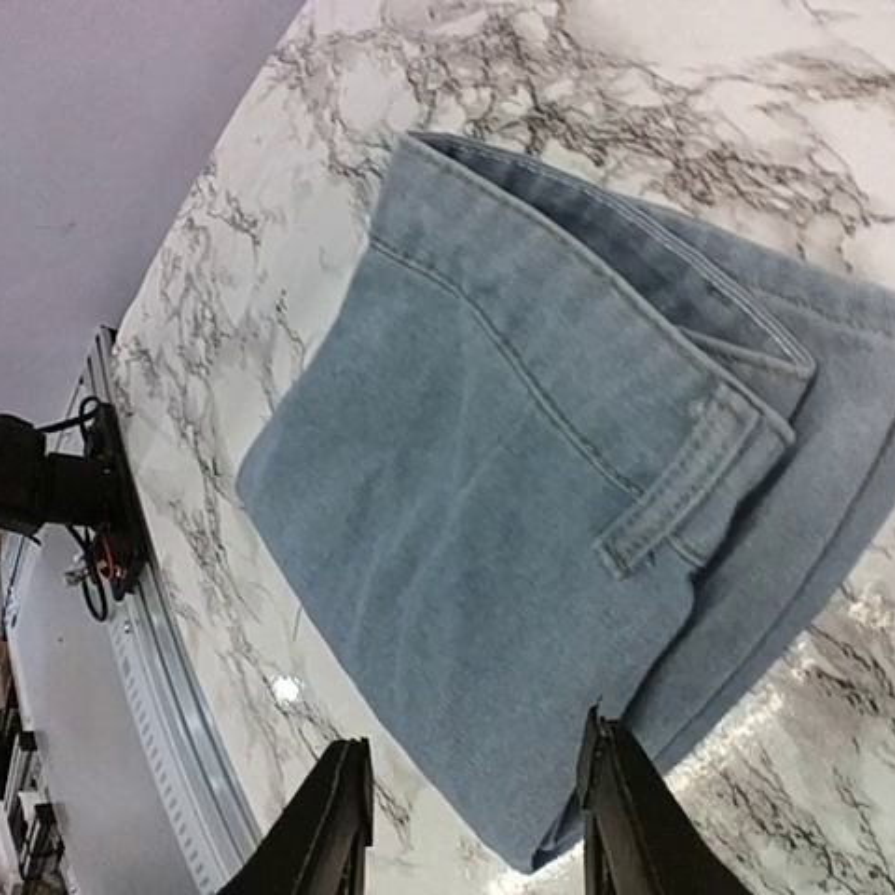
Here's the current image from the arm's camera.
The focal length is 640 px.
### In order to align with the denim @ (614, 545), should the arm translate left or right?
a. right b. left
a

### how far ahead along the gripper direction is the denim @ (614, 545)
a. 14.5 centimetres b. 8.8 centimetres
b

